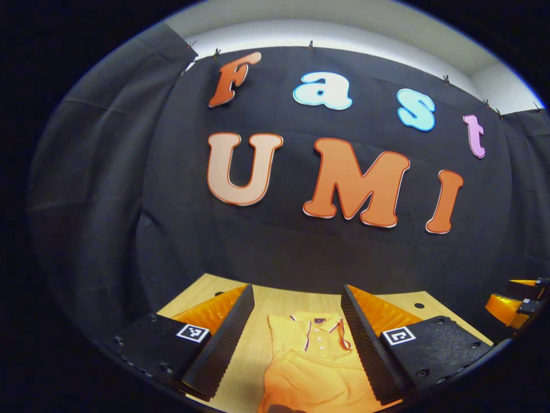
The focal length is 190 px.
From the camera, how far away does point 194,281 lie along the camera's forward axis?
29.61 inches

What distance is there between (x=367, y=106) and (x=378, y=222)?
522 mm

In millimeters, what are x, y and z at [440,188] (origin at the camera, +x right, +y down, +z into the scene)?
(691, -95, 536)

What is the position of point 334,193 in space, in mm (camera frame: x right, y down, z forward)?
(208, -53, 618)

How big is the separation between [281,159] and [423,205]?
1.979ft

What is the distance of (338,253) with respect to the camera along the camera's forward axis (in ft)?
2.151

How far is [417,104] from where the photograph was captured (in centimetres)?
49.6

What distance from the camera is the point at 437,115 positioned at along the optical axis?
0.481 meters

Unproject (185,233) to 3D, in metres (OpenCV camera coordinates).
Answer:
(-0.391, 0.126, 0.718)

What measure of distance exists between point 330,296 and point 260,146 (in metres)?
0.760

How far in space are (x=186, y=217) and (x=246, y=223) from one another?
0.271m

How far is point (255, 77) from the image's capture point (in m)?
0.605

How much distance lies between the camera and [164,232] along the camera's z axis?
68.9 centimetres

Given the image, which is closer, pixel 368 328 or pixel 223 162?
pixel 368 328

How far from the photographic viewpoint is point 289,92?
592mm

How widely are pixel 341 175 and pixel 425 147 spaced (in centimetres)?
42.0

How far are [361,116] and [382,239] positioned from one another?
1.823 ft

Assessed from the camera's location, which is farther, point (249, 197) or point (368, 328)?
point (249, 197)

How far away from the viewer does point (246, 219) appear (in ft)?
2.274

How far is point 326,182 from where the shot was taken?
609mm
